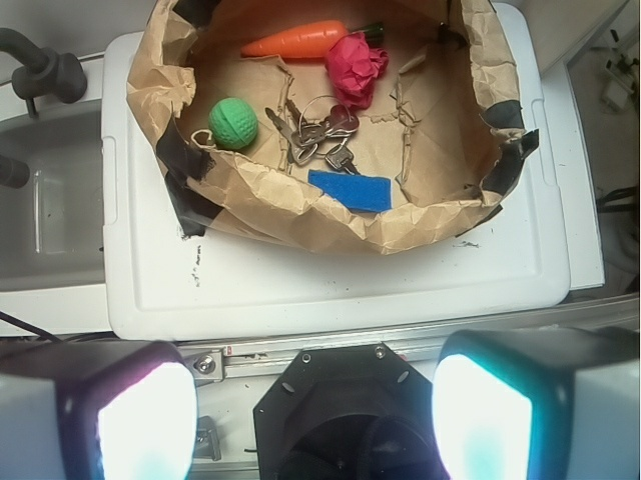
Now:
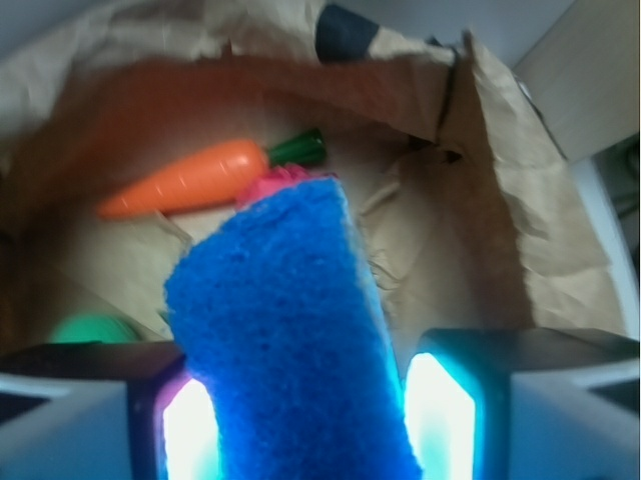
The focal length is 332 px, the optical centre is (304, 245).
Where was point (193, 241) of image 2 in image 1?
[295, 80]
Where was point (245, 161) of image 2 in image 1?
[336, 32]
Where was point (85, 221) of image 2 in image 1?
[232, 58]
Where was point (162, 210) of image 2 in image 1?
[282, 56]
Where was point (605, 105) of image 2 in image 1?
[561, 27]
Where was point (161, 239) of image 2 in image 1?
[276, 75]
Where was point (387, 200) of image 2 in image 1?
[417, 71]
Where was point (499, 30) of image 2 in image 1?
out of view
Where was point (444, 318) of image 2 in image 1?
[440, 150]
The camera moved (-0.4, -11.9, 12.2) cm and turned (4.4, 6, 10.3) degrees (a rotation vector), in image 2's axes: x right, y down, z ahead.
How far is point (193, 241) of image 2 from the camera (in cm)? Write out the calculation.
Same point in image 1: (295, 80)
Lens distortion: small
Without the rotation = (295, 80) rotated by (-4.4, -6, -10.3) degrees = (234, 116)
Parallax in y = 116 - 241 = -125 px
Pixels from centre = 116 - 245 = -129 px
Depth = (focal length * move down - pixels from centre * move ahead) / parallax = (332 * (-11.9) - (-129) * 12.2) / (-125) = (-3950.8 - (-1573.8)) / (-125) = -2377 / (-125) = 19.0 cm
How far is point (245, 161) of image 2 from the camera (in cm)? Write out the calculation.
Same point in image 1: (336, 32)
Lens distortion: too large to triangulate
Depth by eye: about 16.9 cm
